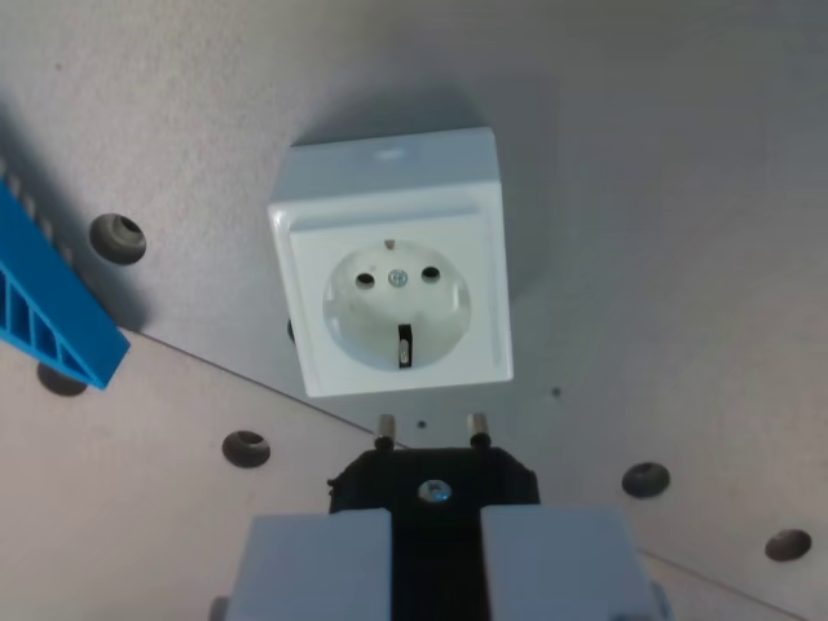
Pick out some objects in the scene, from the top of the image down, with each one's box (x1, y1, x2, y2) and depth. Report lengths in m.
1. white power socket: [269, 128, 512, 397]; 0.219 m
2. blue plastic part: [0, 182, 129, 389]; 0.237 m

